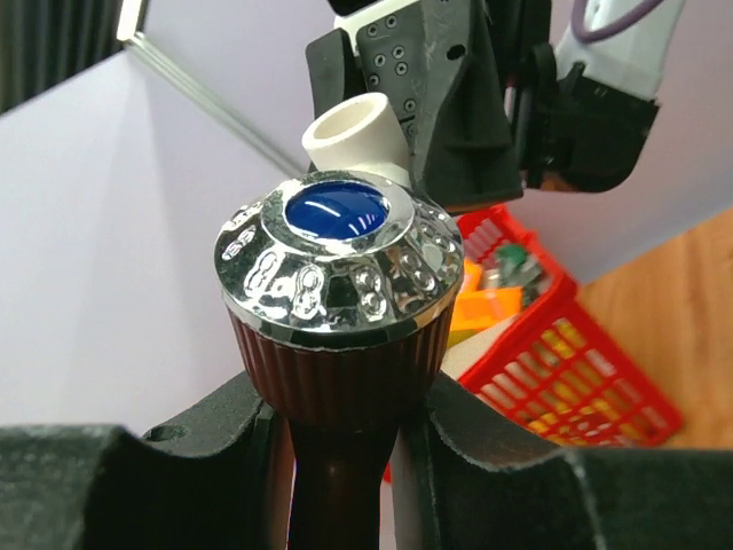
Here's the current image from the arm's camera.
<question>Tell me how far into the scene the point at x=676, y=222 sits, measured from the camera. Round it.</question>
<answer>0.81m.</answer>
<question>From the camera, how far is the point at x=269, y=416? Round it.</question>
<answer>0.09m.</answer>
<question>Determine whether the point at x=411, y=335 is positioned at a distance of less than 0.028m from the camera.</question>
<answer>No.</answer>
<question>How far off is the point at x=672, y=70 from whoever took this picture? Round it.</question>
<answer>0.68m.</answer>
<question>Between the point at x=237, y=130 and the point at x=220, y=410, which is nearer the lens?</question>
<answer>The point at x=220, y=410.</answer>
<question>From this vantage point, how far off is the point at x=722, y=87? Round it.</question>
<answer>0.68m.</answer>
